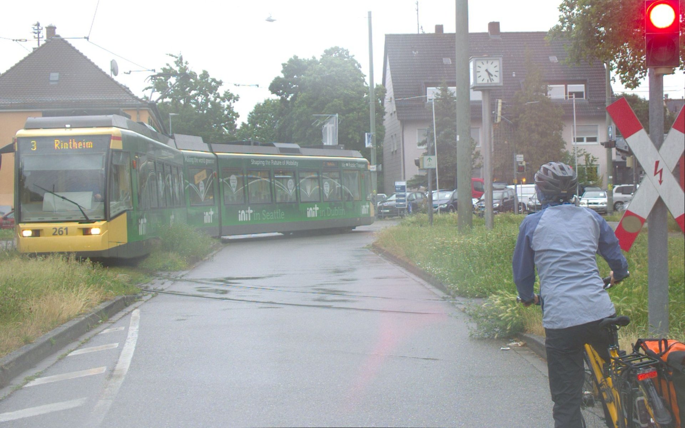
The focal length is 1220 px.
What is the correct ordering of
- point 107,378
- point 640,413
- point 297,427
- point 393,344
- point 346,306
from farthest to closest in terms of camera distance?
point 346,306
point 393,344
point 107,378
point 297,427
point 640,413

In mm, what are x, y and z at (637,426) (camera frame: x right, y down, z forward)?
(1400, 1016, 5761)

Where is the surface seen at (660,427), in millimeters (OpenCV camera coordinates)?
(1436, 972, 5490)

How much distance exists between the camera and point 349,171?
47.5 metres

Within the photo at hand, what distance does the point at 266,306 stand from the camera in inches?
651

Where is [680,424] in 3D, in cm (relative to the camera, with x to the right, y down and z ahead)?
(151, 95, 544)

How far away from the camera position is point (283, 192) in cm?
4288

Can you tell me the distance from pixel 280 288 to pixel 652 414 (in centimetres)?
1448

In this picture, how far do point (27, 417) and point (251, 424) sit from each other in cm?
176

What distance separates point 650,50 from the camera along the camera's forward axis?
123 ft

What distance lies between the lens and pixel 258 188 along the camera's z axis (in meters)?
41.6

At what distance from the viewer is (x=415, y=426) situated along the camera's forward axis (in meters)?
7.96

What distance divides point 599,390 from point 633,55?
1260 inches

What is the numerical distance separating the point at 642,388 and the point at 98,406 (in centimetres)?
459

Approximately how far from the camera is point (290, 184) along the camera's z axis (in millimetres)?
43648

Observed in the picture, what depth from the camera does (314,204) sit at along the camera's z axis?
44837 millimetres

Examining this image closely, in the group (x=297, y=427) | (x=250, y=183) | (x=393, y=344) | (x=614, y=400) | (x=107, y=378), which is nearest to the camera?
(x=614, y=400)

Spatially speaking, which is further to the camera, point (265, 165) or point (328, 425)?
point (265, 165)

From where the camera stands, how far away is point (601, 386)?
6097 millimetres

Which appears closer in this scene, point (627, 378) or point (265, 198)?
point (627, 378)

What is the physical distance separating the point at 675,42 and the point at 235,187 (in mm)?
14850

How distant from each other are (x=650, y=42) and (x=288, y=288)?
21.6 meters
